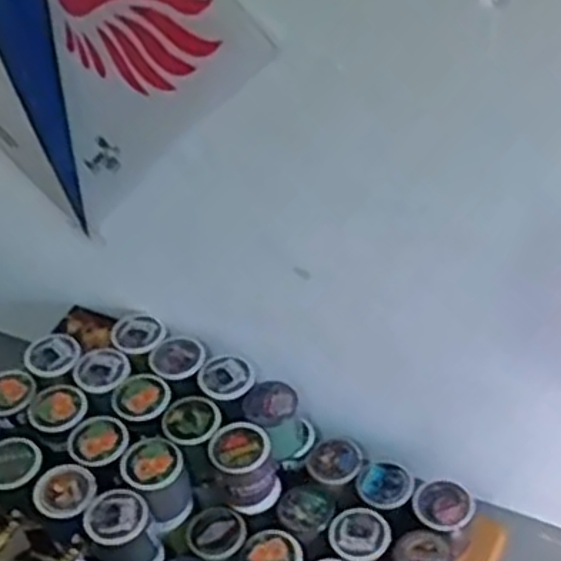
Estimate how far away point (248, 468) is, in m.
0.838
